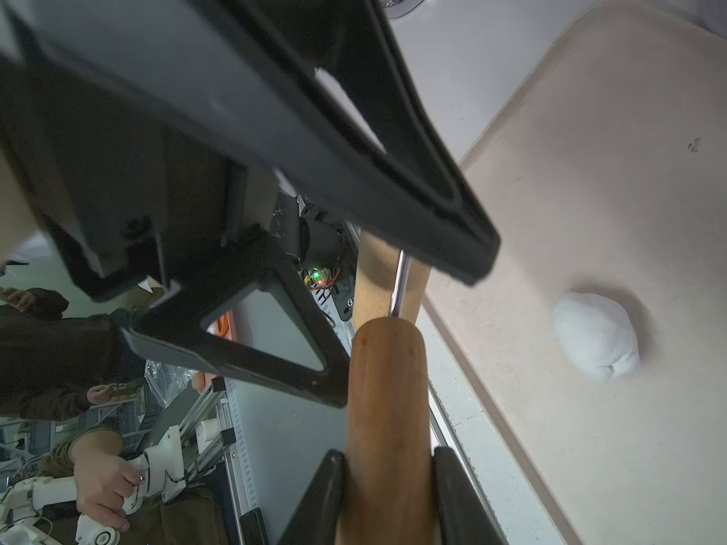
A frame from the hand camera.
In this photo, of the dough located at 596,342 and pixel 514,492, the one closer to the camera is the dough located at 596,342.
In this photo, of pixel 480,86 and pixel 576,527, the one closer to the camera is pixel 576,527.
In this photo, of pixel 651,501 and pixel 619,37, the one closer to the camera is pixel 651,501.
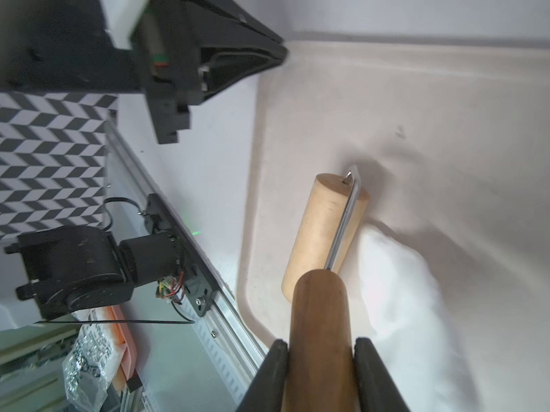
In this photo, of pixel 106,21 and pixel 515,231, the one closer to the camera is pixel 515,231.
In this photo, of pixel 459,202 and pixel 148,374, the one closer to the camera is pixel 459,202.
